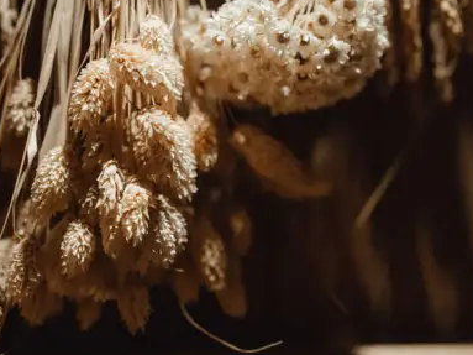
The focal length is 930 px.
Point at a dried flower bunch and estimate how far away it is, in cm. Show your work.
Position in the image: (290, 47)
Edge pixels: (194, 64), (384, 32)
Size in pixels = √((384 − 194)² + (64 − 32)²) = 193 px
Actual size ≈ 9.0 cm
Distance = focal length × actual size ÷ size in pixels = 930 × 9.0 ÷ 193 = 43.4 cm
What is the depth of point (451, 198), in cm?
52.6
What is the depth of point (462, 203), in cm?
52.5
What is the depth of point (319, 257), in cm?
52.8
